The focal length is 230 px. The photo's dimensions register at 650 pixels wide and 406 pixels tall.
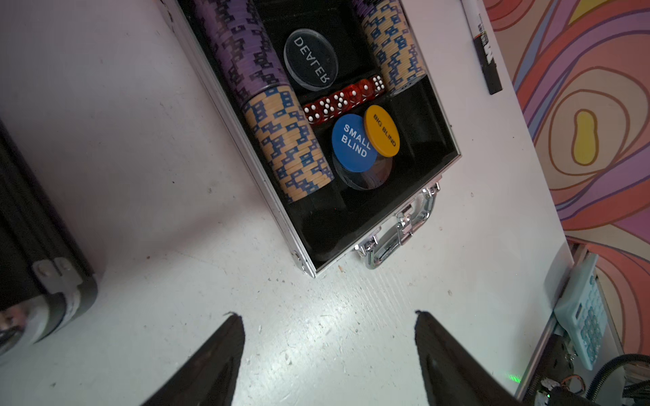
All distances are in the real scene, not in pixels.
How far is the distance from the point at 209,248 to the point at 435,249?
23.3 cm

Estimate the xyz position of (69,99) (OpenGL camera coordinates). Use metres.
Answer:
(-0.150, 0.055, -0.133)

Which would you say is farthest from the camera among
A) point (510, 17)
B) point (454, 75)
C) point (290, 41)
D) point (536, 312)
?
point (510, 17)

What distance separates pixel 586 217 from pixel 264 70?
629 millimetres

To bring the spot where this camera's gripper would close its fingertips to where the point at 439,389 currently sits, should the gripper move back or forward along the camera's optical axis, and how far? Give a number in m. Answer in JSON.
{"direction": "back", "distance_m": 0.019}

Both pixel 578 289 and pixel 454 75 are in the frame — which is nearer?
pixel 454 75

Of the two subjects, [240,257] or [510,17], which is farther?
[510,17]

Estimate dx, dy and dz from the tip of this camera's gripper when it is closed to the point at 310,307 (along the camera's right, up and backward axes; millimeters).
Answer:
(-13, -33, -93)

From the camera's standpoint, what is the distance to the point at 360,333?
208 millimetres

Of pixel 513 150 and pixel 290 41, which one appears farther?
pixel 513 150

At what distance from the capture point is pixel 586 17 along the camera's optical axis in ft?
1.102

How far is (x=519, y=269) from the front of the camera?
0.338 m

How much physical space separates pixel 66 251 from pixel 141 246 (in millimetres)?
33

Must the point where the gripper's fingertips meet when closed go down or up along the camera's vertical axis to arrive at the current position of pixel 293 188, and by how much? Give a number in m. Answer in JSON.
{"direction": "up", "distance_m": 0.058}

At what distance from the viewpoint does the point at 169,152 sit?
153 millimetres

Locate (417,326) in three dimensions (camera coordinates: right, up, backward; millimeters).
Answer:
(37, -47, -91)

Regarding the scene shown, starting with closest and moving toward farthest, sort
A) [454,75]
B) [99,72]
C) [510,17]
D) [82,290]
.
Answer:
[82,290]
[99,72]
[454,75]
[510,17]

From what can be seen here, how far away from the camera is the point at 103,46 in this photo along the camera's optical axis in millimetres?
142

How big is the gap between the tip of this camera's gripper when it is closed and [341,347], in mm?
125

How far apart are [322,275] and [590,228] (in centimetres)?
57.5

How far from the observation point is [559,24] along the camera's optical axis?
1.175 ft

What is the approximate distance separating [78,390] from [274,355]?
0.358ft

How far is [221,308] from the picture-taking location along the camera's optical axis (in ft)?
0.523

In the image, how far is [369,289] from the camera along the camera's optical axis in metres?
0.216

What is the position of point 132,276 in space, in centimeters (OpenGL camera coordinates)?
(-11.8, -4.4, -13.9)

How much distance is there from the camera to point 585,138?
39.1 cm

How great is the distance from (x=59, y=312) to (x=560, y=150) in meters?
0.652
